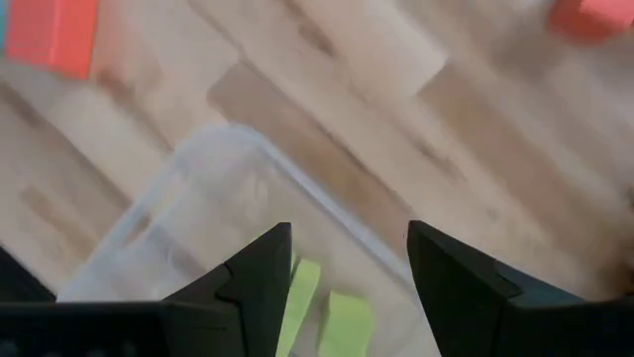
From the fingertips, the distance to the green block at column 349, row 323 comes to fourteen centimetres.
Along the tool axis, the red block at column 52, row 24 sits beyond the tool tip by eleven centimetres.
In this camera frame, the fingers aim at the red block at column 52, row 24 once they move up.
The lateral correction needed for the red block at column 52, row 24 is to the left.
